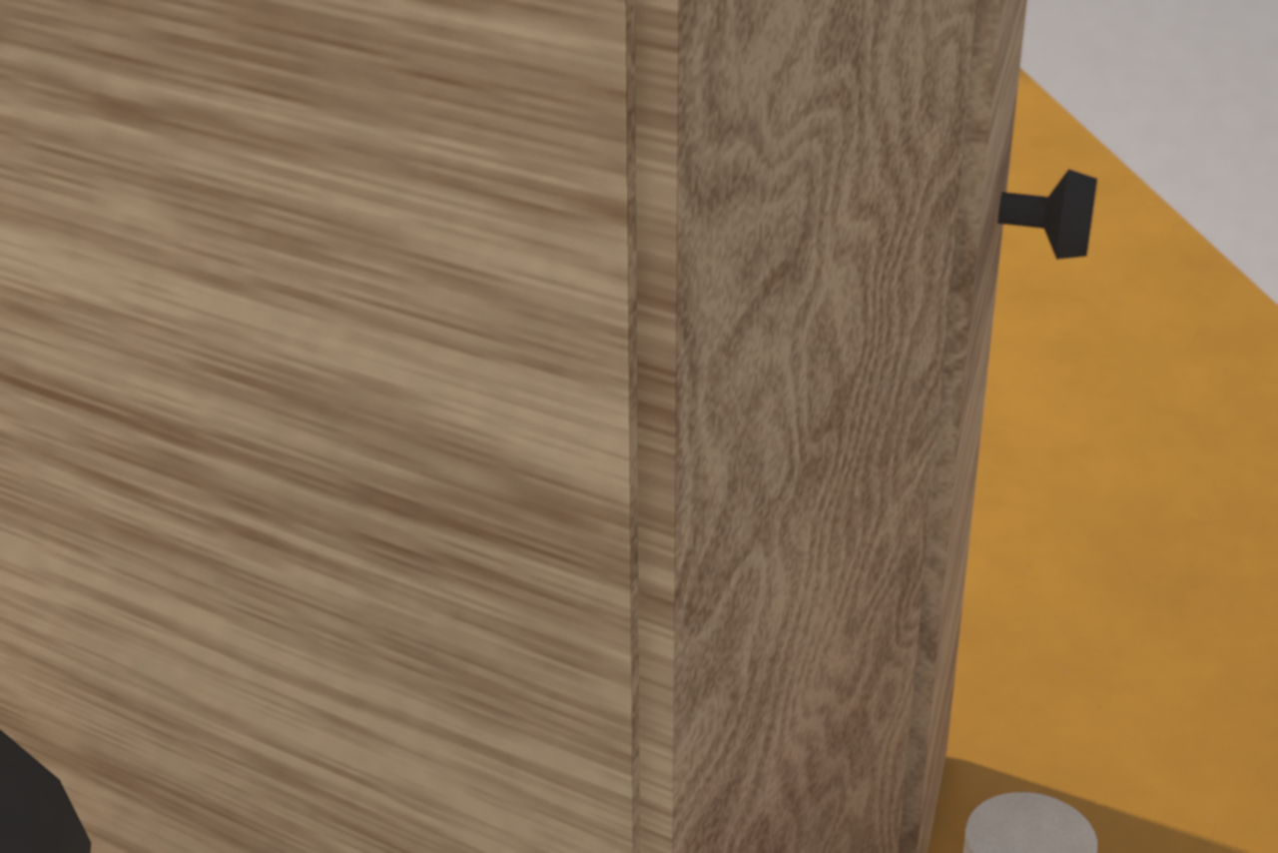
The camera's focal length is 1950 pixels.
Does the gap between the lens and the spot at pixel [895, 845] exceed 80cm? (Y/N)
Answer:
N
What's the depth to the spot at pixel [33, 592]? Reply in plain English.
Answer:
Roughly 52.8cm.
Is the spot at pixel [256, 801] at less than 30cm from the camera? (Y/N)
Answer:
N
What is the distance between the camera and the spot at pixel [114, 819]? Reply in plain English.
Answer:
Looks like 56.3cm.
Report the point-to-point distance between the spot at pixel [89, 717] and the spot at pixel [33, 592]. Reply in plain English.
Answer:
My estimate is 4.1cm.
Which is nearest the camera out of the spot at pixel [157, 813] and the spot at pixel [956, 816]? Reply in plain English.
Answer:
The spot at pixel [157, 813], by the look of it.
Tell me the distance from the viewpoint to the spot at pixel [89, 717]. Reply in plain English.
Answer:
Approximately 54.4cm.
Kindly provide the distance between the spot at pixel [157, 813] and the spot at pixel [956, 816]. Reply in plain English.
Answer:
About 31.3cm apart.
